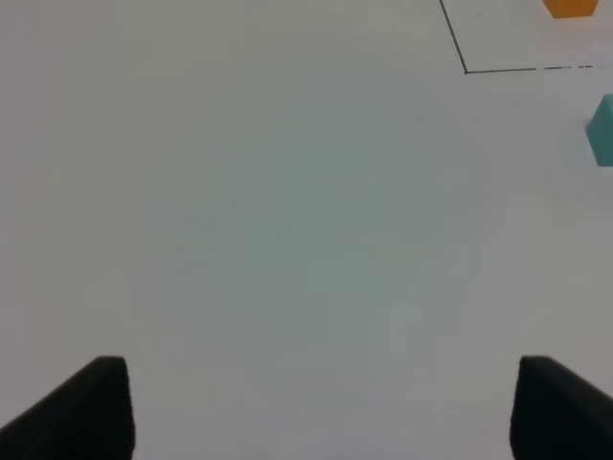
- For this photo, is the surface at (453, 138) or the surface at (346, 282) closer to the camera?
- the surface at (346, 282)
- Which is further off, the teal block at pixel (603, 129) or the surface at (346, 61)?
- the surface at (346, 61)
- Hey, which is nearer the camera, the surface at (93, 103) or the surface at (127, 232)?
- the surface at (127, 232)
- At what distance from the camera does the surface at (330, 44) appear?
- ~56.9 centimetres
- What's the range from the camera to the surface at (363, 52)?
- ~56.0 centimetres
- Distance from the teal block at pixel (603, 129) to the surface at (346, 282)?
- ~24.9 centimetres
